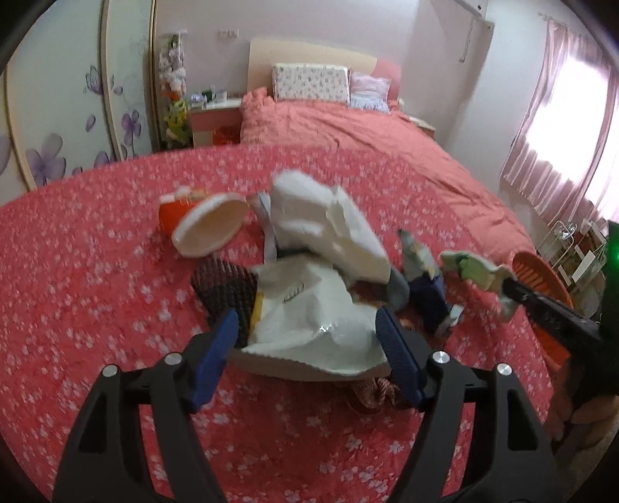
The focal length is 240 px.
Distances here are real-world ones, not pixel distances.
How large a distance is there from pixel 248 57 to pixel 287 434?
2299 mm

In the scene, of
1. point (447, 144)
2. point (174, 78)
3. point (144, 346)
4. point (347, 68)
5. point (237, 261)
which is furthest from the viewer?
point (447, 144)

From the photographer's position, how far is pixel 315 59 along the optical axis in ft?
5.11

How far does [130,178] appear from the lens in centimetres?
30.4

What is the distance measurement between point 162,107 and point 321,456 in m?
2.38

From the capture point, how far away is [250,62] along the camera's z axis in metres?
1.47

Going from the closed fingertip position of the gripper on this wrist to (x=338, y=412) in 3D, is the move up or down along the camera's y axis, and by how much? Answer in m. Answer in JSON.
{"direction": "down", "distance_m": 0.082}

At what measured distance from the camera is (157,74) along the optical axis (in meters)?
1.26

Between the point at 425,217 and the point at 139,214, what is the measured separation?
0.41 m

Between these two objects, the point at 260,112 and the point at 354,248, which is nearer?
the point at 354,248

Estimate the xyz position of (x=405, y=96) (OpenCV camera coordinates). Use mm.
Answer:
(1066, -1722, 2038)

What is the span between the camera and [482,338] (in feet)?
0.65

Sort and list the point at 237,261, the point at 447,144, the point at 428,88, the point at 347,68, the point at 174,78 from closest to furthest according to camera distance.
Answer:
the point at 237,261, the point at 174,78, the point at 347,68, the point at 428,88, the point at 447,144

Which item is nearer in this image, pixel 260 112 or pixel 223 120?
pixel 260 112

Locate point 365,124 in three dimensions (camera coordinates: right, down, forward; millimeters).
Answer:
(408, -919, 1484)

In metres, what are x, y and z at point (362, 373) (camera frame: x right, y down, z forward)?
(0.026, 0.057, 0.100)

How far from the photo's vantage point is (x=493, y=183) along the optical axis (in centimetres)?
205.1

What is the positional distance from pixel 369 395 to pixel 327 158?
37.9 cm

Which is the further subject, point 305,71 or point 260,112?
point 305,71

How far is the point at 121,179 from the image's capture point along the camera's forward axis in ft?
0.98

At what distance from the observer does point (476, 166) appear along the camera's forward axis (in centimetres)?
223.6

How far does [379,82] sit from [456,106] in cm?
130.2

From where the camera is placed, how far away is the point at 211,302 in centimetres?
17.5

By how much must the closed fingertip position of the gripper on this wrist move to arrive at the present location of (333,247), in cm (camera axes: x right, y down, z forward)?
(1.9, -3.9, 4.6)

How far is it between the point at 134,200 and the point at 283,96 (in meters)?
1.75

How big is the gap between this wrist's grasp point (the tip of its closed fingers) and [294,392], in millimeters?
71

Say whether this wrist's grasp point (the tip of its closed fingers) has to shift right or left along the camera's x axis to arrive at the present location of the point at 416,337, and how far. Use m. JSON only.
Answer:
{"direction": "right", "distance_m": 0.044}
